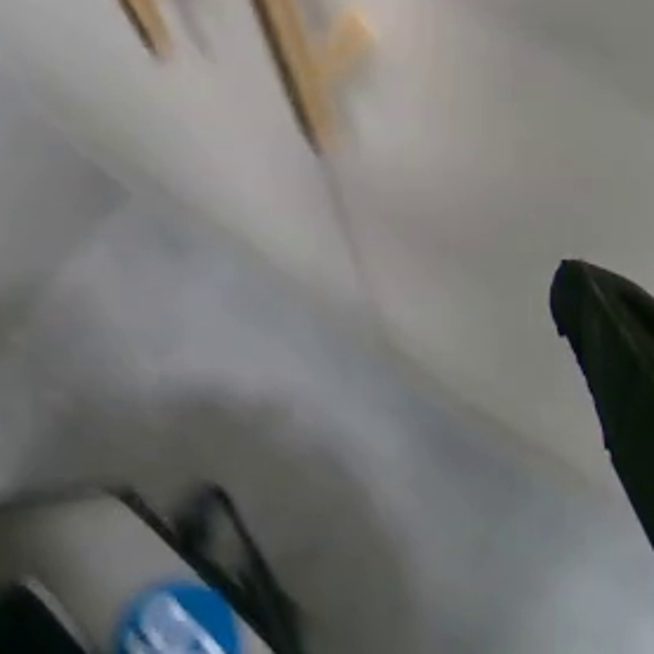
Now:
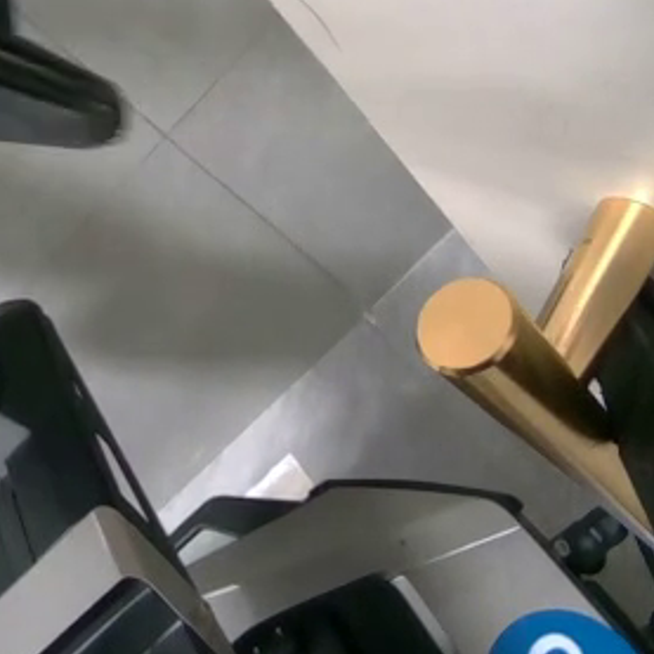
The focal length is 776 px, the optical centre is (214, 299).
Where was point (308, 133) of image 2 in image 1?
out of view
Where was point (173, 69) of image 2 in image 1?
out of view
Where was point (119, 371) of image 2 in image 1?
out of view
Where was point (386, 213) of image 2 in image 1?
[10, 245]
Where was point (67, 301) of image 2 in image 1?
out of view
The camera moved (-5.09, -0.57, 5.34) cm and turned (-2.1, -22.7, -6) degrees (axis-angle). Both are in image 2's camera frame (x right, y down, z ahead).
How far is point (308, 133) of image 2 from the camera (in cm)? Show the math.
In image 1: out of view, so can't triangulate
Depth by eye ~ 71.7 cm
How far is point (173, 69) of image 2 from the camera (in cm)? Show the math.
In image 1: out of view, so can't triangulate
Depth by eye ~ 62.1 cm
